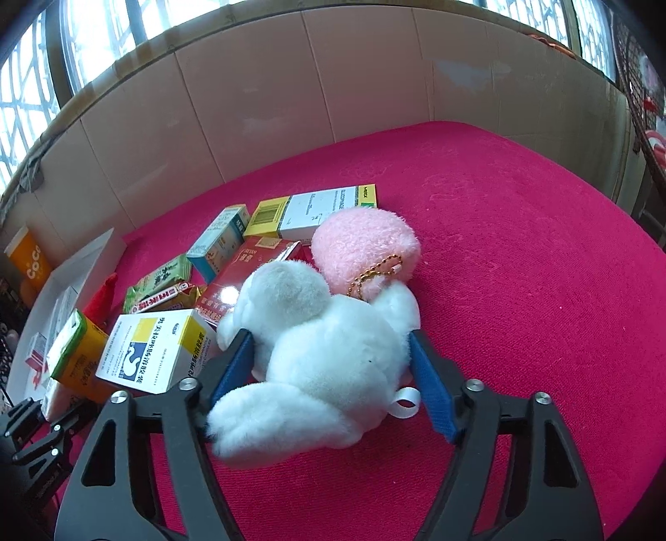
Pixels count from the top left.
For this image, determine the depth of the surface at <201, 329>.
0.125 meters
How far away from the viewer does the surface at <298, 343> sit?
0.091 meters
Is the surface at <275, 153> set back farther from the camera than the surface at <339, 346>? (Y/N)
Y
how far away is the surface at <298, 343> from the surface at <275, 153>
0.367 meters
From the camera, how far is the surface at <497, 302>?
0.139 meters
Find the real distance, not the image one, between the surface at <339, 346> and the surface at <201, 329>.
0.083 meters
